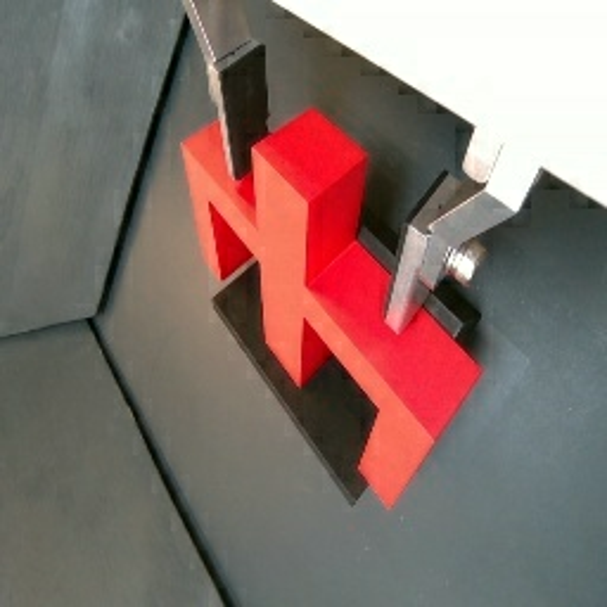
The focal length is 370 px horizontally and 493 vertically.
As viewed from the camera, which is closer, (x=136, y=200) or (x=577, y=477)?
(x=577, y=477)

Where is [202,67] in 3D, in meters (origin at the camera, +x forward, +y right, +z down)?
(0.279, -0.071, -0.134)

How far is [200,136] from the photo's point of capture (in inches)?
7.45

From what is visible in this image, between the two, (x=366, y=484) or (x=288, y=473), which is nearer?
(x=366, y=484)

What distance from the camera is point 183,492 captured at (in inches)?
12.01

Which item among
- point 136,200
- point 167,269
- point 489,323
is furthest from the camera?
point 136,200

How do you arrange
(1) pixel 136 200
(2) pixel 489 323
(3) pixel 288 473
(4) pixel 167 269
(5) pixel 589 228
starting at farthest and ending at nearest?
(1) pixel 136 200 > (4) pixel 167 269 > (3) pixel 288 473 > (2) pixel 489 323 > (5) pixel 589 228

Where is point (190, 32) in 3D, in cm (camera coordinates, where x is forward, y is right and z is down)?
(28.4, -8.2, -15.7)

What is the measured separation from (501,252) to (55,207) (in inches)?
13.60

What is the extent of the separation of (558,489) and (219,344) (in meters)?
0.212

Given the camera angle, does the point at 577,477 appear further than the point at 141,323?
No

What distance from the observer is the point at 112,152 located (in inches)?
12.15

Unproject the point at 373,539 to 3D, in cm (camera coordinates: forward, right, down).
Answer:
(21.1, 4.4, 10.2)

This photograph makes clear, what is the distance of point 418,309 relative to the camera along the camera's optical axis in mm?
143

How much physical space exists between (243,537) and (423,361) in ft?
0.641

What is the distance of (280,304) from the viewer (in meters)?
0.174

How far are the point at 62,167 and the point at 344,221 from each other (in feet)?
0.921

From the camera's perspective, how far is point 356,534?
21.7cm

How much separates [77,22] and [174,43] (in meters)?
0.072

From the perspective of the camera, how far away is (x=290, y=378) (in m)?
0.203

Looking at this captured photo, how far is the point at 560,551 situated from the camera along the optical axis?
16.2 cm

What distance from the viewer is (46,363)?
1.179 ft

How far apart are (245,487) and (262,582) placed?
5.0cm
